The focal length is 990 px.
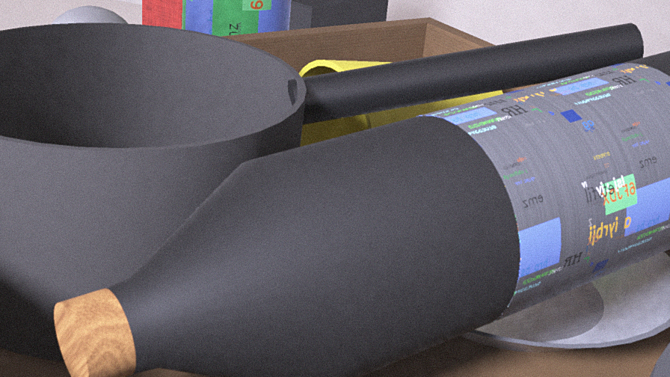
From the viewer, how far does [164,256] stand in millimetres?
330

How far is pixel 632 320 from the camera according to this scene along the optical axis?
452 millimetres

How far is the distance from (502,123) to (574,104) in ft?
0.13

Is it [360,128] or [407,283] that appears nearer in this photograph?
[407,283]

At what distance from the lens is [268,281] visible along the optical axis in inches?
12.62

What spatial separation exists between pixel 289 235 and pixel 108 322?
0.06 meters

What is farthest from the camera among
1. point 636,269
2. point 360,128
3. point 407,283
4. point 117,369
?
point 360,128

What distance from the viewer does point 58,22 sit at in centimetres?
64.7

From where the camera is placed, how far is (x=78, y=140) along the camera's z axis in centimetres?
52.7

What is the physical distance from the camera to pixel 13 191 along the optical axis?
0.37m

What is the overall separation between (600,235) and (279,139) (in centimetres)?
13.4

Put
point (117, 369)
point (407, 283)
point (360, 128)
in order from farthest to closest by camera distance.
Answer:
1. point (360, 128)
2. point (407, 283)
3. point (117, 369)

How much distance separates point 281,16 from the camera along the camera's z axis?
65.9 centimetres

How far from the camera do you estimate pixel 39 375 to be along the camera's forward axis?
39.4cm

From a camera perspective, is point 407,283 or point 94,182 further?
point 94,182

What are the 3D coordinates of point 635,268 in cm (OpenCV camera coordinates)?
(15.0, 4.0, 49.3)

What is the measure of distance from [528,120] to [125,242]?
0.535 ft

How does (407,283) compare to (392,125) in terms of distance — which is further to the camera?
(392,125)

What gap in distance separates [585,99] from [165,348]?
199mm

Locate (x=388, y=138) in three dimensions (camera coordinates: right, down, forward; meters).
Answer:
(0.020, -0.019, 0.364)

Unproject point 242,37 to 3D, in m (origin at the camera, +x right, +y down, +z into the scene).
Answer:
(-0.056, -0.091, 0.596)

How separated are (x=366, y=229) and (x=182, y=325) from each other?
6.8 centimetres

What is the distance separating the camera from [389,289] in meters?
0.33
